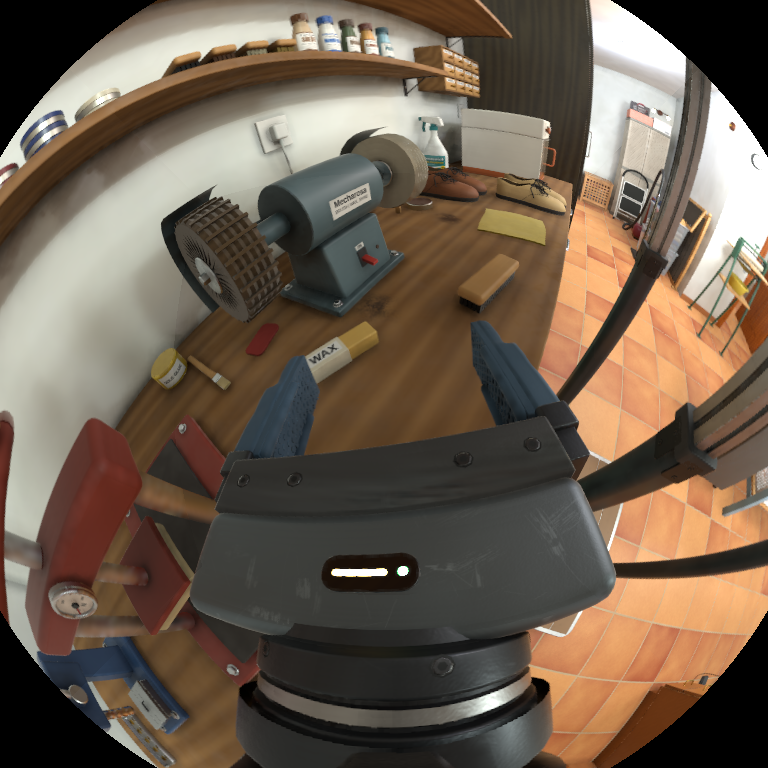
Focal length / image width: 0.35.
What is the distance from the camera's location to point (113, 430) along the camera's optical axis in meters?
0.098

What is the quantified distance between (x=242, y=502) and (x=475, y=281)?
1.337ft

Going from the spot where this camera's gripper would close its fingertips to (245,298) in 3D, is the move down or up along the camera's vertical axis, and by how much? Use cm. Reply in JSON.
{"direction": "up", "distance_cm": 7.9}

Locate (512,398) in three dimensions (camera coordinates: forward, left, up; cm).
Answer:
(8.6, -4.5, -0.5)

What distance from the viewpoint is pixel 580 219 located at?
238.2 centimetres

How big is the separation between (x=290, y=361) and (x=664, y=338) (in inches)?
101.32

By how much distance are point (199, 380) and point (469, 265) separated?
1.759 ft

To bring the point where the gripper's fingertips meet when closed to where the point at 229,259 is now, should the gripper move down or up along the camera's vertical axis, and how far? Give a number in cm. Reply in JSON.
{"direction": "up", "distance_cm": 11.0}

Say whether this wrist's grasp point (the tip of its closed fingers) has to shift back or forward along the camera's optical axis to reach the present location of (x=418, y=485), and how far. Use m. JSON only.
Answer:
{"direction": "back", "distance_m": 0.096}

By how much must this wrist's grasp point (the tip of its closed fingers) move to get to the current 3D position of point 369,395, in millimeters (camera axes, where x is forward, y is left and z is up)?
(180, 21, -29)

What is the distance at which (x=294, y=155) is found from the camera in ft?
1.494

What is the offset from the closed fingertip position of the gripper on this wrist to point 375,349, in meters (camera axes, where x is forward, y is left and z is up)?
(0.220, 0.015, 0.034)

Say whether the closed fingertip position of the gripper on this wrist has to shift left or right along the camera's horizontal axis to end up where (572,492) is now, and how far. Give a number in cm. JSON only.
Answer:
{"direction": "right", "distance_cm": 3.6}

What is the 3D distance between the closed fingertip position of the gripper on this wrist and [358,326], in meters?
0.227

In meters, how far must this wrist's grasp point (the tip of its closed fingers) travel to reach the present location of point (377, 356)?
0.214

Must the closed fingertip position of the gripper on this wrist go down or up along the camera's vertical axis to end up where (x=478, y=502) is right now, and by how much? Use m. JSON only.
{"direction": "down", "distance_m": 0.039}

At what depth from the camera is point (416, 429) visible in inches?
11.85

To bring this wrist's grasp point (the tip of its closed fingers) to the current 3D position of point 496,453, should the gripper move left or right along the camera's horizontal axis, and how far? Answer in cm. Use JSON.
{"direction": "right", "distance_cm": 2.3}

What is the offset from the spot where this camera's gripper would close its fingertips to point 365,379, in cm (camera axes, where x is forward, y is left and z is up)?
(19.4, 2.7, -0.9)

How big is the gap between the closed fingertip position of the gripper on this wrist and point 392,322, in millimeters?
257
